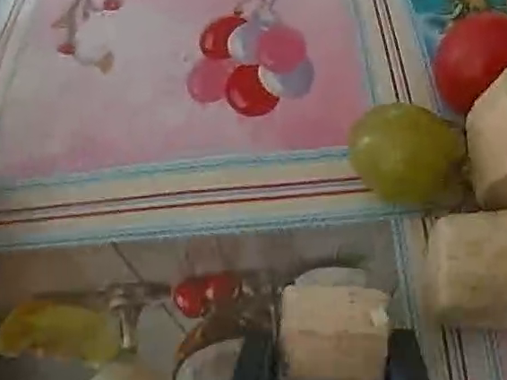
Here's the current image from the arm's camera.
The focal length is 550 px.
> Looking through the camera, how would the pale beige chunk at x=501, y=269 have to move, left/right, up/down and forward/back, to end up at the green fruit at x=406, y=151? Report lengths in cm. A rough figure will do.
2 centimetres to the left, then 3 centimetres up, then 2 centimetres forward
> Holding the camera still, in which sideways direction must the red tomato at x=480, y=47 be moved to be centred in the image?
left
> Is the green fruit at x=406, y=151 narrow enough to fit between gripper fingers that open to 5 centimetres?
yes
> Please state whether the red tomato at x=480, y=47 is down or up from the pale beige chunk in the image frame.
up
